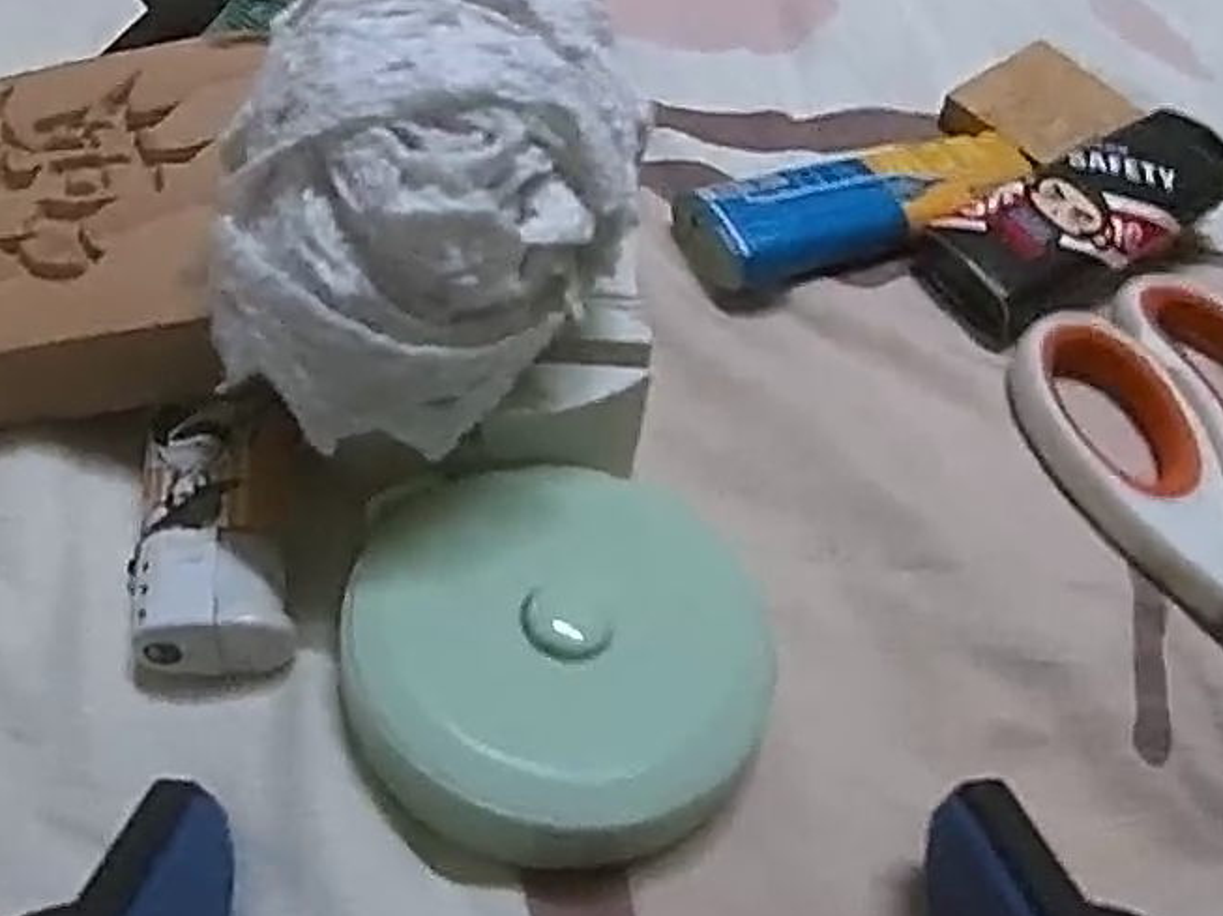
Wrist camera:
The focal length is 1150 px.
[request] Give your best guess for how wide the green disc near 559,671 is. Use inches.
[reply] 1.9in.
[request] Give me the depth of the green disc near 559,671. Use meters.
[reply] 0.122m.
